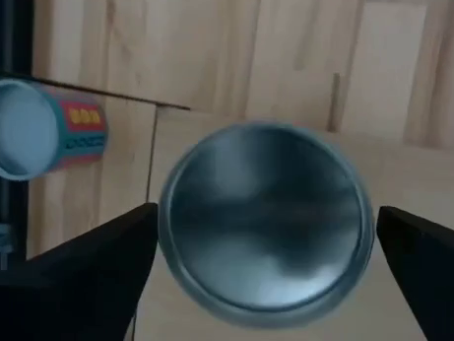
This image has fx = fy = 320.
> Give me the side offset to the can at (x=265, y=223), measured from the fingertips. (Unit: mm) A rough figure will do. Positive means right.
-5
